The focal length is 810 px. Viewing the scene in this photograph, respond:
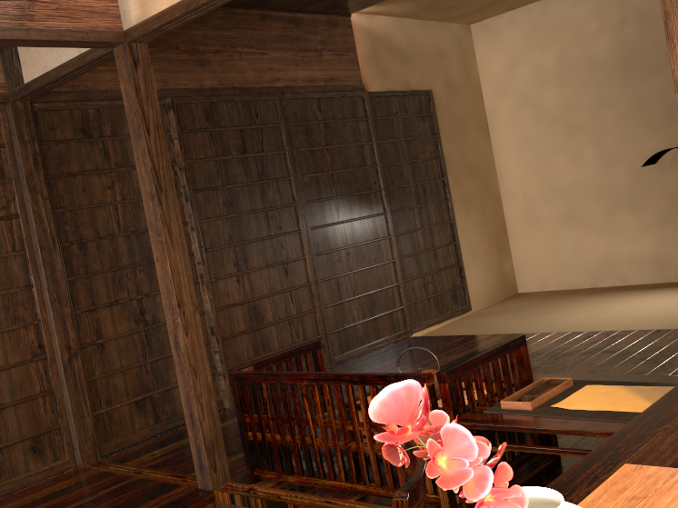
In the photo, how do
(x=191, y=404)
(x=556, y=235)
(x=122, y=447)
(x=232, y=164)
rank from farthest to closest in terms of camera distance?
(x=556, y=235) → (x=232, y=164) → (x=122, y=447) → (x=191, y=404)

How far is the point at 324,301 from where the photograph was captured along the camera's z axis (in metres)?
5.87

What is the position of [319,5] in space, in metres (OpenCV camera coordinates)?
(-0.14, -1.82, 5.87)

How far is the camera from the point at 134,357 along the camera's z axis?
4.75 m

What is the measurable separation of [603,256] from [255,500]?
15.7 ft

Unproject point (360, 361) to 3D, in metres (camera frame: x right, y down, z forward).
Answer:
(0.16, 0.78, 5.87)

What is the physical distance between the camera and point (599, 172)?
23.3ft

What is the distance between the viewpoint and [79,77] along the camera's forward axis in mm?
4587

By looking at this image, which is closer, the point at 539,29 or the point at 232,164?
the point at 232,164

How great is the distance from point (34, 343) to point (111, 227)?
0.80 m

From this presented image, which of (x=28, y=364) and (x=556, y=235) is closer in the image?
(x=28, y=364)

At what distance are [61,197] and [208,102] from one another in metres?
1.23

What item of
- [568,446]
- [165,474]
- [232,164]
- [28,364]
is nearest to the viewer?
[568,446]

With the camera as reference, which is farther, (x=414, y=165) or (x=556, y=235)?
(x=556, y=235)

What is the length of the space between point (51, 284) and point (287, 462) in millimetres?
1783

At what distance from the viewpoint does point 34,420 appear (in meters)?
4.29

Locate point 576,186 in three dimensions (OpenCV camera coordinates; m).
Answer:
(2.15, -0.61, 7.27)

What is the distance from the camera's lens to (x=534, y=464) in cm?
316

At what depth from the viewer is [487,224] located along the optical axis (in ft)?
24.9

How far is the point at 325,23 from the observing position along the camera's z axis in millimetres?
6124

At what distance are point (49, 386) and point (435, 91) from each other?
170 inches

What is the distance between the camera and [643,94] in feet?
22.1

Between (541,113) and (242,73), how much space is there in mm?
3162
